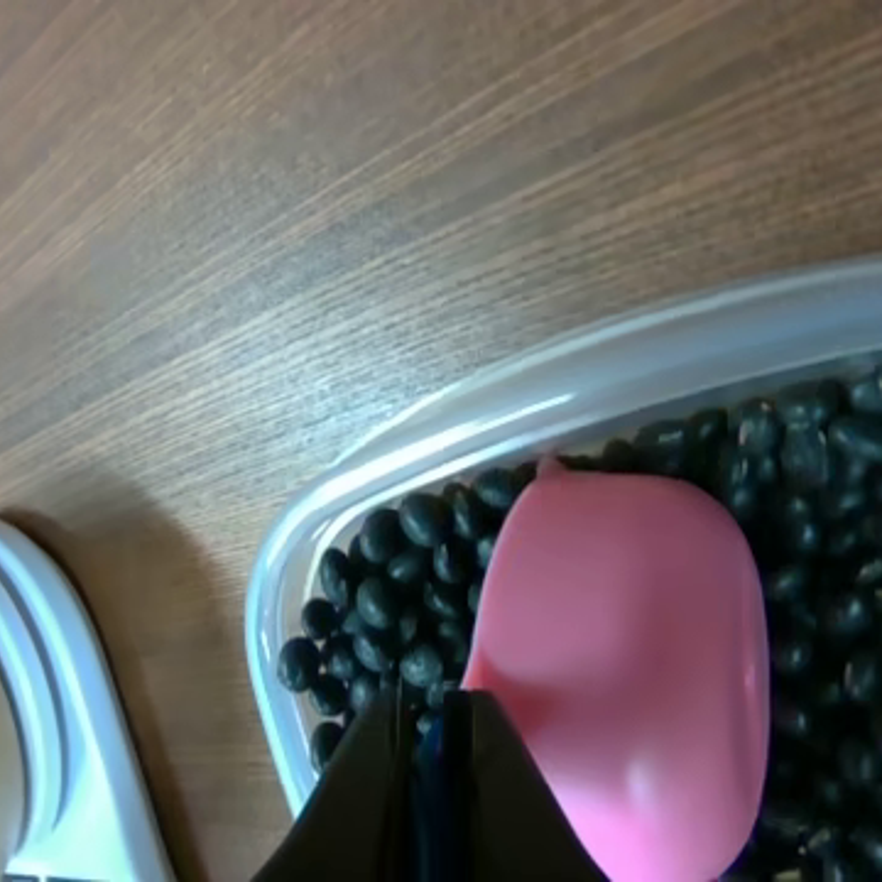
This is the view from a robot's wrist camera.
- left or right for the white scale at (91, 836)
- Left for the white scale at (91, 836).
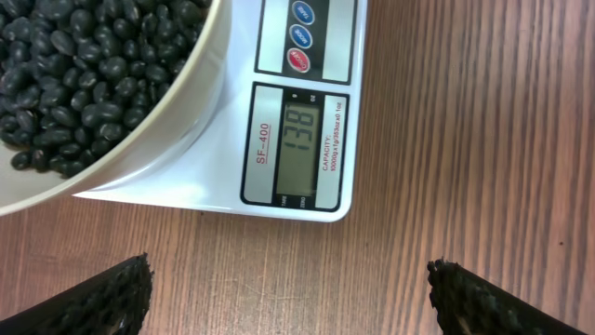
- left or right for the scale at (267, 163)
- Left for the scale at (267, 163).
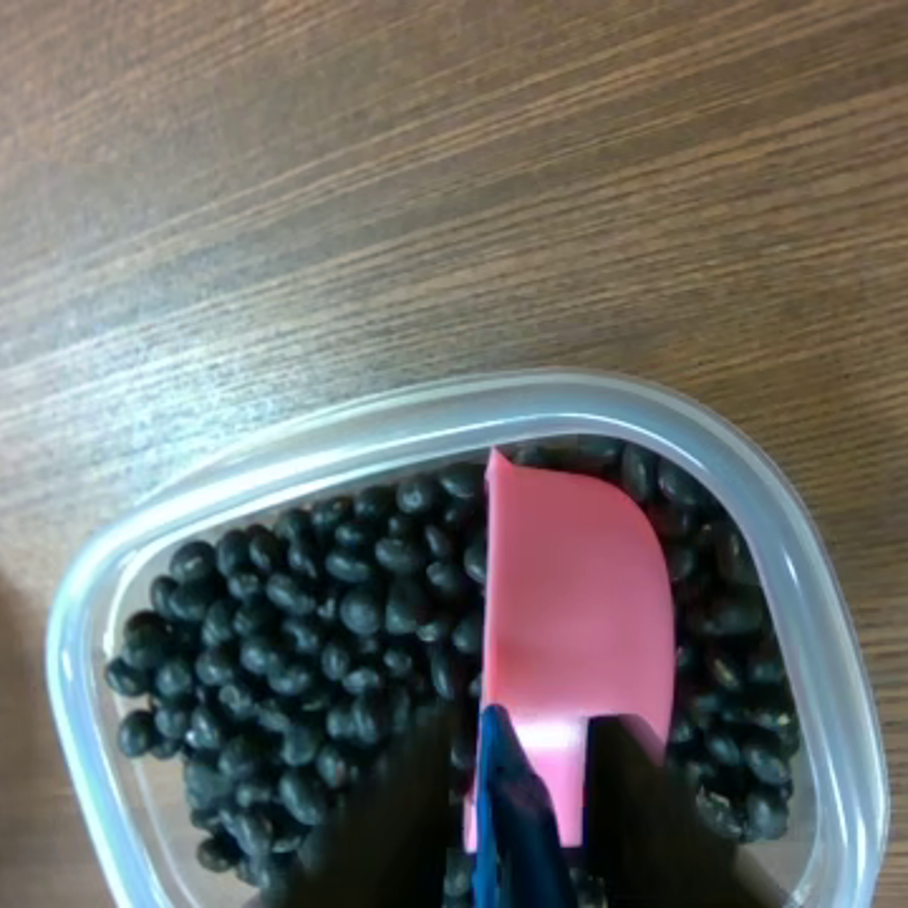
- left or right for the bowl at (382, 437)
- Left for the bowl at (382, 437).
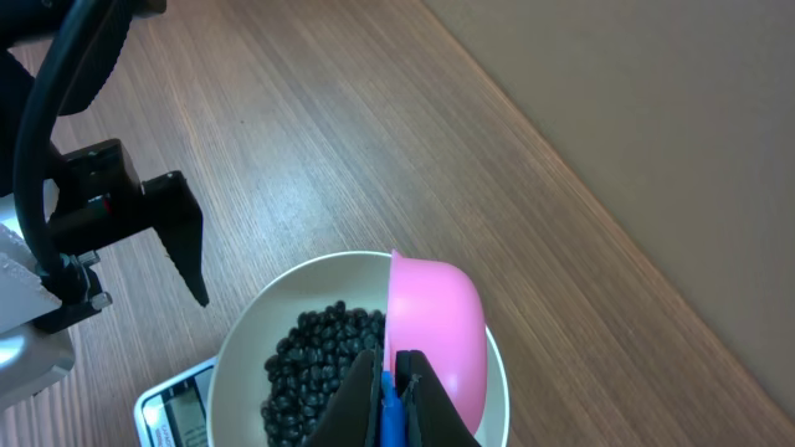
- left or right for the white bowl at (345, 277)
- Left for the white bowl at (345, 277).
